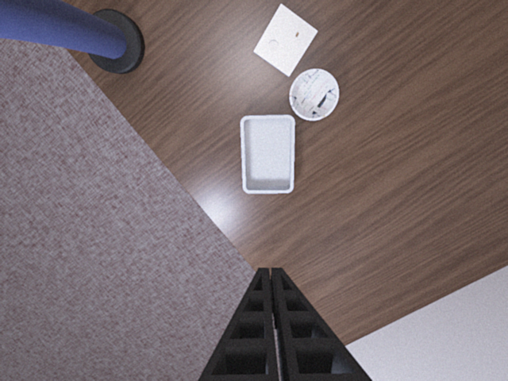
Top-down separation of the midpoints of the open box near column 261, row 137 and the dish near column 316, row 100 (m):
0.119
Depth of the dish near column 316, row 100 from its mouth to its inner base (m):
0.022
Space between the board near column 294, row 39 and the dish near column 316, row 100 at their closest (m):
0.017
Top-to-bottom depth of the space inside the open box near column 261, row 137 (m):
0.024
